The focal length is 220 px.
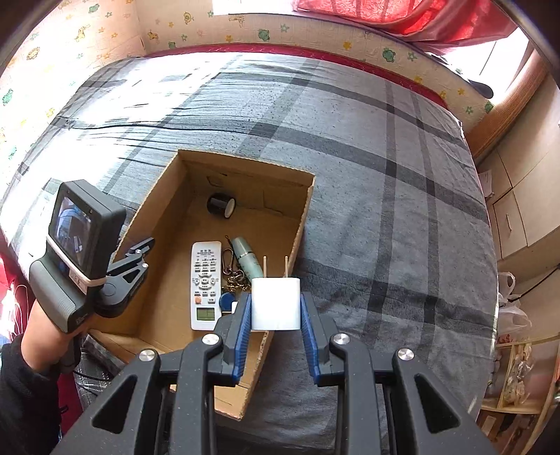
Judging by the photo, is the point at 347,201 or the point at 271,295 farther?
the point at 347,201

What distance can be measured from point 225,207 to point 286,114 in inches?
12.83

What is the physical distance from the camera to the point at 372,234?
14.05 inches

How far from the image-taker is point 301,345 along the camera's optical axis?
0.285 meters

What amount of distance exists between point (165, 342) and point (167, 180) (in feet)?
0.813

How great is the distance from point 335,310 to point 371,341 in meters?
0.078

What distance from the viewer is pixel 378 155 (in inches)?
17.23

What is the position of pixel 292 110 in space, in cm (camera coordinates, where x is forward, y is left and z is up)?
(49.1, -4.4, 34.8)

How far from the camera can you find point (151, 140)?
0.456m

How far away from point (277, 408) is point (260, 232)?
280 millimetres

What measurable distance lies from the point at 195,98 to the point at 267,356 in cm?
70.2

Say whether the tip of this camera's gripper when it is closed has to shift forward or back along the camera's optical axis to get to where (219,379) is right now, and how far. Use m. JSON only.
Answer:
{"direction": "back", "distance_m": 0.066}

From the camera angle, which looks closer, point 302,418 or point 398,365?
point 398,365

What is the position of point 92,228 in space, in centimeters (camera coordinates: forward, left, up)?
(12.8, 14.9, 1.2)

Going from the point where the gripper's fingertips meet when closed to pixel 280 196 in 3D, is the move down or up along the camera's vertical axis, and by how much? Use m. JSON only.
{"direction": "up", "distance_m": 0.108}

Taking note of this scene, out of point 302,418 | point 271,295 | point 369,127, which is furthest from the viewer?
point 369,127

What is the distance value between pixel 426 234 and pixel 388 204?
10.2 cm

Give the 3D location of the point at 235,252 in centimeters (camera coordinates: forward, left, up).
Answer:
(32.3, 6.2, -1.4)

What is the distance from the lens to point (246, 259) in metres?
0.309

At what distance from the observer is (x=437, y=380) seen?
46mm

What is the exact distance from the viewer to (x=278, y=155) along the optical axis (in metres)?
0.422

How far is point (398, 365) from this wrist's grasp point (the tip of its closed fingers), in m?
0.083

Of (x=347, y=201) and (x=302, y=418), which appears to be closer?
(x=302, y=418)

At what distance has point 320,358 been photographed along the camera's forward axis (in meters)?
0.070

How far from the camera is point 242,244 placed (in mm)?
319

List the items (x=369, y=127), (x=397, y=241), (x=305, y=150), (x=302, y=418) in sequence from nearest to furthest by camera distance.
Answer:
(x=302, y=418) → (x=397, y=241) → (x=305, y=150) → (x=369, y=127)

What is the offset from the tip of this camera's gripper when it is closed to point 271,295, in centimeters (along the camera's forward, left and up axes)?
(-1.4, 0.4, 0.8)
